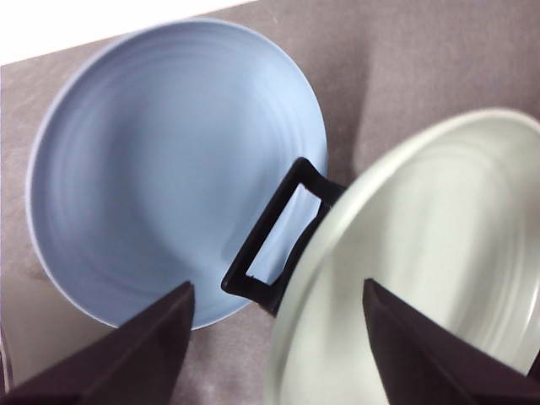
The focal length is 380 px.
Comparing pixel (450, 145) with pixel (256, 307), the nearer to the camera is pixel (450, 145).
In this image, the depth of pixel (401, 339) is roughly 9cm.
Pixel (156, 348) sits 9cm from the camera.
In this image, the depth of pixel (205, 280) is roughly 28cm.
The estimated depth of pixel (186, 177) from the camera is 25cm.
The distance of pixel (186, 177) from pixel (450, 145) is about 16cm.
